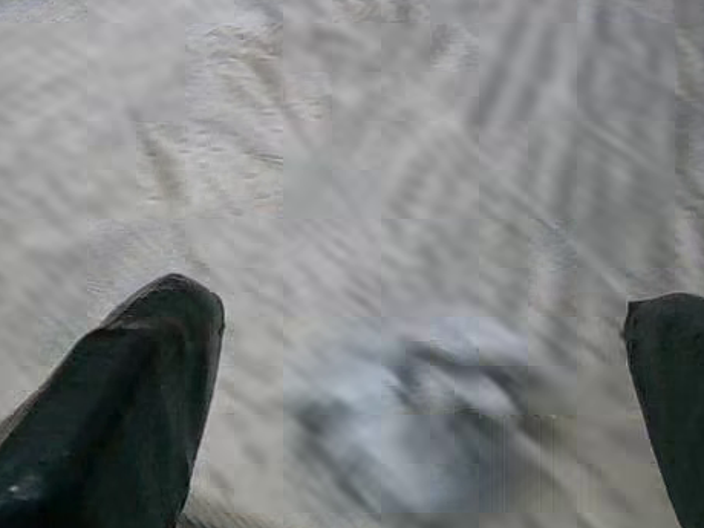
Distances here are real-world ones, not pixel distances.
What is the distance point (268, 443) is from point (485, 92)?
0.320m

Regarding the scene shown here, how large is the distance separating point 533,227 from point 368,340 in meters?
0.126

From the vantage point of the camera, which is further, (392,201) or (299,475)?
(392,201)

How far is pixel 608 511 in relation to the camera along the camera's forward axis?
0.228 meters

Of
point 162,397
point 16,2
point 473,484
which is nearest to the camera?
point 162,397

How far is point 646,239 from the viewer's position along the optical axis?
34.4 centimetres

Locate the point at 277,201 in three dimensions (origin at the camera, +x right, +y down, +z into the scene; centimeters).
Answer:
(-4.3, -3.6, 36.8)

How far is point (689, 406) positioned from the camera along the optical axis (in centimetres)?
8.2

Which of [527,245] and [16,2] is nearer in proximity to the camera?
[527,245]

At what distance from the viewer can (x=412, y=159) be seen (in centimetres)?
39.9

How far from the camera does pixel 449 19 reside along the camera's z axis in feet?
1.846

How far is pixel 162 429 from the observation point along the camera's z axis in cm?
7.6

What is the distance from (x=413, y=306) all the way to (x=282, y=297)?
6.5cm

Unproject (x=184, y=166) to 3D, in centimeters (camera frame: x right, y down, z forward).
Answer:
(-10.4, -6.0, 39.6)

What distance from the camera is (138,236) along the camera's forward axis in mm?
346

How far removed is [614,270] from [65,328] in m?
0.276

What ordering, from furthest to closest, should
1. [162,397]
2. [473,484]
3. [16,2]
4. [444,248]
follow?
[16,2] > [444,248] > [473,484] > [162,397]

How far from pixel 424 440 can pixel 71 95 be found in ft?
1.236

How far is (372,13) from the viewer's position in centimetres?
57.4

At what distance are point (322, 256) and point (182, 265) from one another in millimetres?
72

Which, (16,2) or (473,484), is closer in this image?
(473,484)

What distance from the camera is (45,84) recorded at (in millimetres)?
475

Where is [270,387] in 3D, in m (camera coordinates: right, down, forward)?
(-0.035, 0.054, 0.270)
